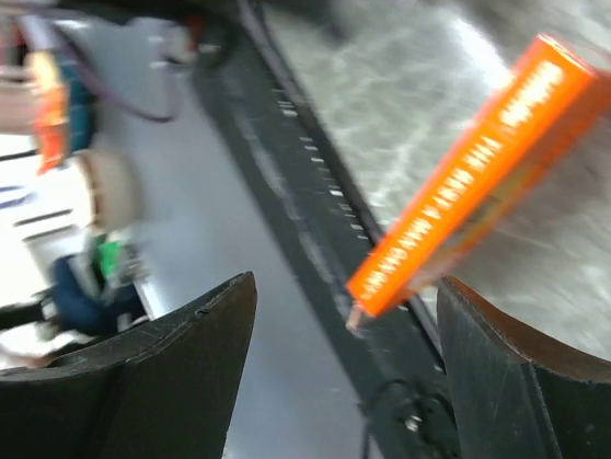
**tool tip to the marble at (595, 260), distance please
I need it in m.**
0.187m

